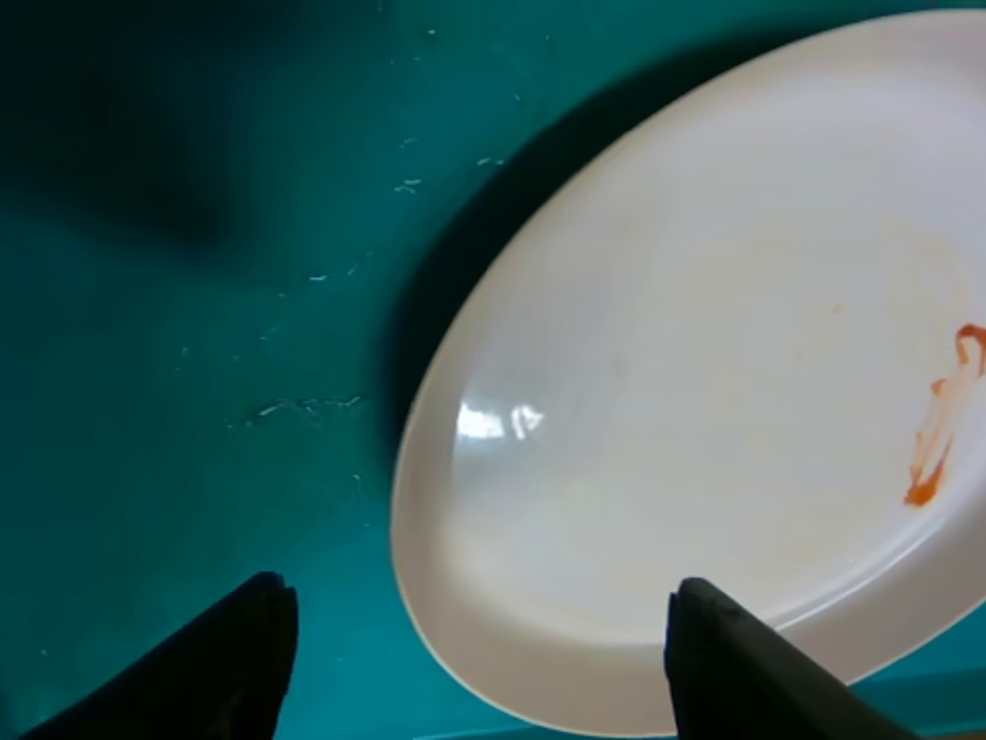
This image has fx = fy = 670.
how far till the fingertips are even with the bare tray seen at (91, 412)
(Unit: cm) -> 4.2 cm
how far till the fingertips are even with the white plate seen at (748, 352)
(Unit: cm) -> 6.9 cm
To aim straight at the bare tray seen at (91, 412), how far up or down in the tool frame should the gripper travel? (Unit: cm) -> 0.8 cm up
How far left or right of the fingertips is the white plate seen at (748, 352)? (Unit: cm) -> 6.2 cm to the right
